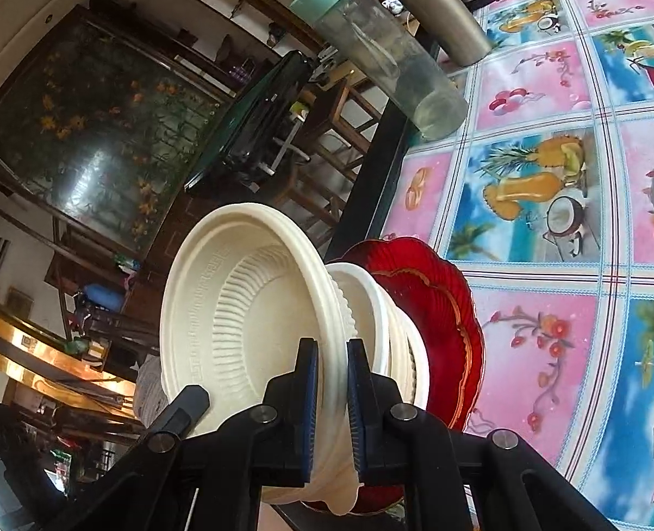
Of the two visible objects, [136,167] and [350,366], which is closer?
[350,366]

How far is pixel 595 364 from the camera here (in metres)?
0.135

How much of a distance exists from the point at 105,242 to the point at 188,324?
109.44 inches

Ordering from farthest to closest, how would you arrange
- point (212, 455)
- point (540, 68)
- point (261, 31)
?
point (261, 31)
point (540, 68)
point (212, 455)

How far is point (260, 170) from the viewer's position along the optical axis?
192.1 cm

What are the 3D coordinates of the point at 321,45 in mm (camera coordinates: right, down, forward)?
(-51, -1960, 2527)

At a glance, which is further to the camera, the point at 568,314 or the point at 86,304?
the point at 86,304

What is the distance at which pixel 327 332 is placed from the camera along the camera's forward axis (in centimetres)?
10.5

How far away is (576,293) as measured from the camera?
16.2 cm

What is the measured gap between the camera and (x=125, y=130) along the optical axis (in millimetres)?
2426

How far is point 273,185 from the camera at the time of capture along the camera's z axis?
1.606 meters

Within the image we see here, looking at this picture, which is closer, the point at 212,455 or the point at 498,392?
the point at 212,455

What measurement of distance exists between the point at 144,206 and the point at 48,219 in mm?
961

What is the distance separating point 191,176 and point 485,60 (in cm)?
212.8

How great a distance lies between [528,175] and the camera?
0.225 meters

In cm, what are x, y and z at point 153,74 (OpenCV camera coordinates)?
(-168.4, -184.8, 253.0)

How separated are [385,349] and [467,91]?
0.333 meters

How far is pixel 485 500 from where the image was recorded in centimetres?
5.4

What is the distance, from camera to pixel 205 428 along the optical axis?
17.5 cm

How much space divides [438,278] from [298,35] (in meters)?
3.053

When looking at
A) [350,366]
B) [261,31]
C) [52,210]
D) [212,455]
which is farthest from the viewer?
[261,31]

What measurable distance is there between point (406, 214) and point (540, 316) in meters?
0.169

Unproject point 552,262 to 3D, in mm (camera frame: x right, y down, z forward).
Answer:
(148, -1, 184)
